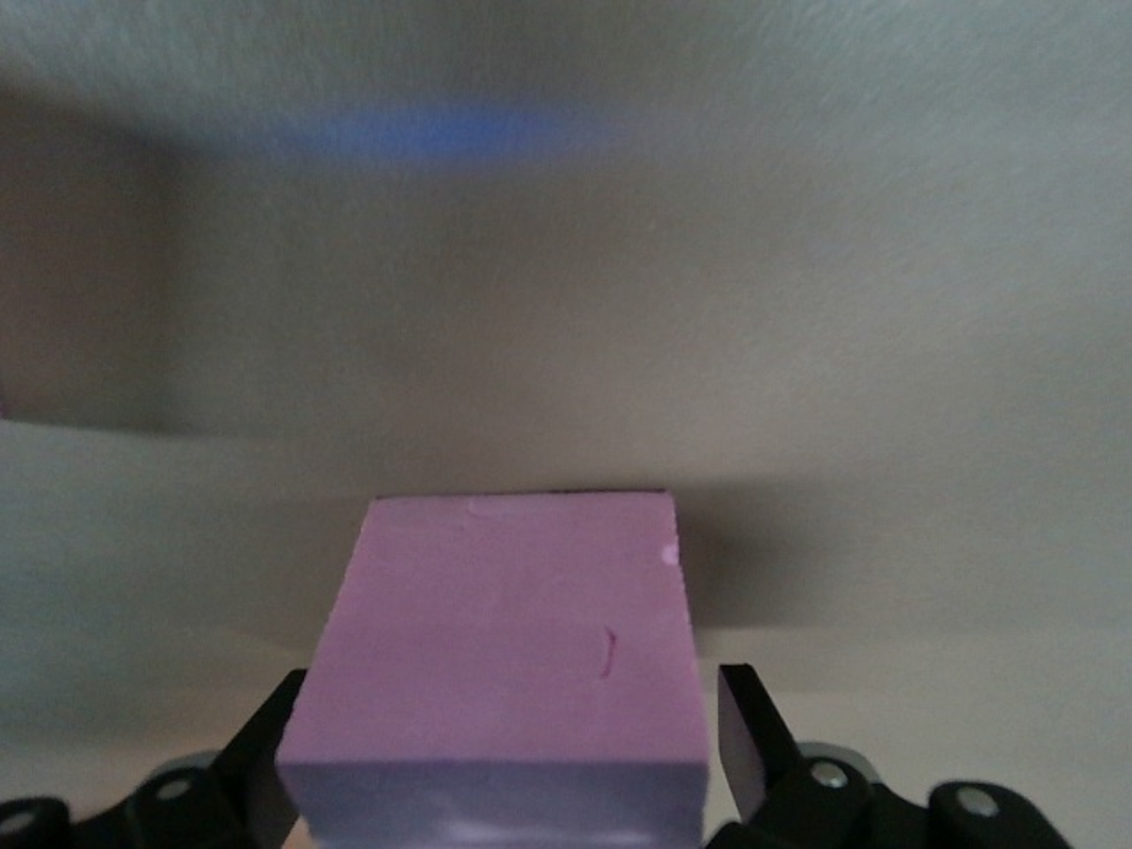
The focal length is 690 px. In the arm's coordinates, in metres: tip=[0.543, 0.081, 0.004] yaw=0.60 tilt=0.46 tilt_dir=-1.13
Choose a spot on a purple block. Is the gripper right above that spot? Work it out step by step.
Purple block: at (501, 694)
Going straight down, the gripper lands at: (530, 639)
Error right in the image ≈ 0.003 m
Error up in the image ≈ 0.047 m (measured in the arm's xy plane; from this camera angle, the point appears below the landing spot)
Image right, in the arm's axes = (cos(yaw), sin(yaw)) = (cos(0.60), sin(0.60)) = (0.825, 0.565)
Image up, in the arm's axes = (-sin(yaw), cos(yaw)) = (-0.565, 0.825)
Move = error right × image right + error up × image up = 0.003 × (0.825, 0.565) + 0.047 × (-0.565, 0.825) = (-0.024, 0.040) m
New position = tip + move = (0.543, 0.081) + (-0.024, 0.040) = (0.519, 0.121) m
Distance to move = √((-0.024)² + 0.040²) = 0.047 m
Lined up (within 0.02 m)? 0.047 ≥ 0.02, so no
